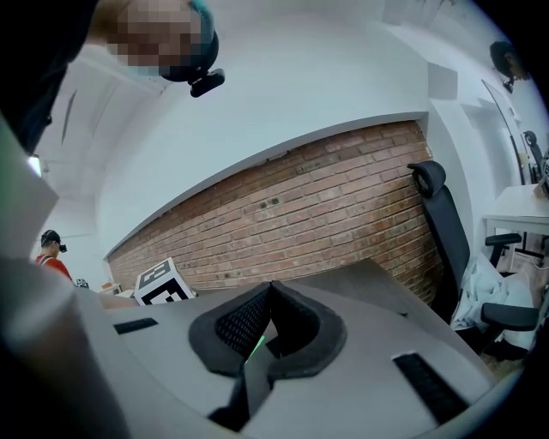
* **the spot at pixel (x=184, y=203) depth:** 88 centimeters.
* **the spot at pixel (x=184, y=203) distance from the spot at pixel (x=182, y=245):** 33 centimeters.
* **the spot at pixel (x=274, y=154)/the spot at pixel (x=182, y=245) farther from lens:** The spot at pixel (x=182, y=245).
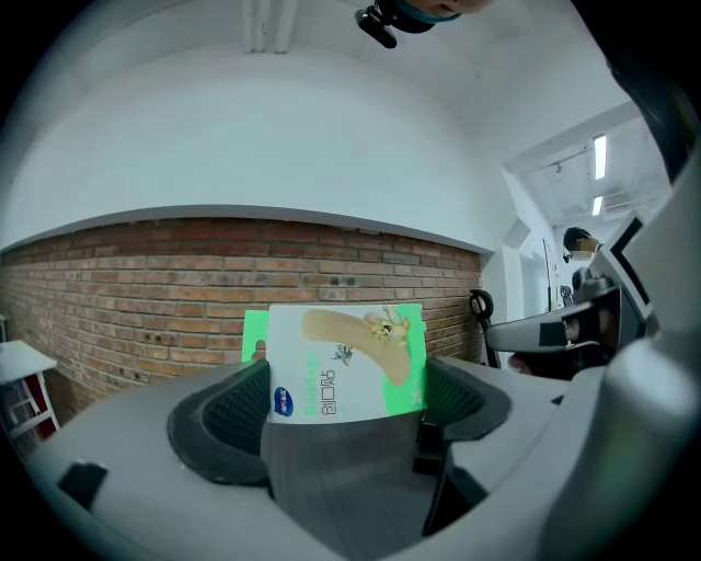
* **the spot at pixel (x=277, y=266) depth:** 60 centimeters.
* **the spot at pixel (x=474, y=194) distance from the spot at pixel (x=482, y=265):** 55 centimeters.
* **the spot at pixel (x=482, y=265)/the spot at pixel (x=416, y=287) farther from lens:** The spot at pixel (x=482, y=265).
